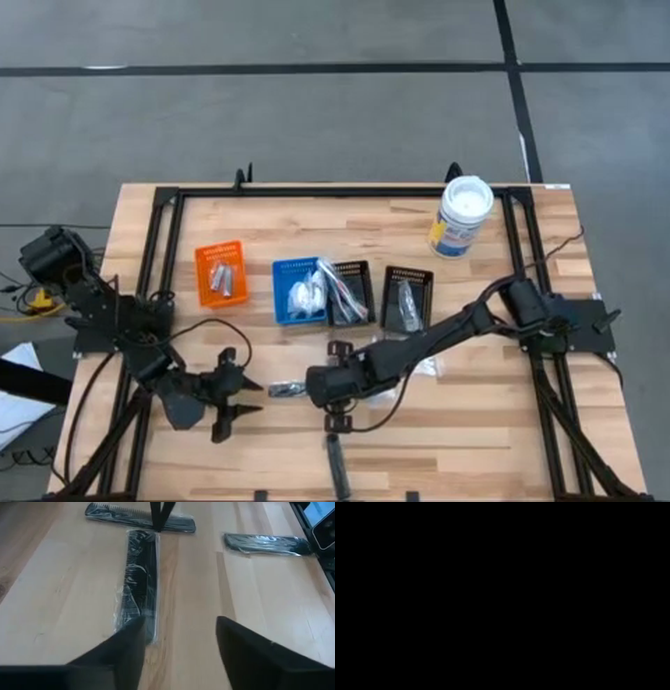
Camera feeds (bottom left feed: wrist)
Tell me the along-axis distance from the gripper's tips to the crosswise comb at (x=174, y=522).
16.2 cm
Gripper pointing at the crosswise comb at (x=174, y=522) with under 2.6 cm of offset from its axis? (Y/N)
N
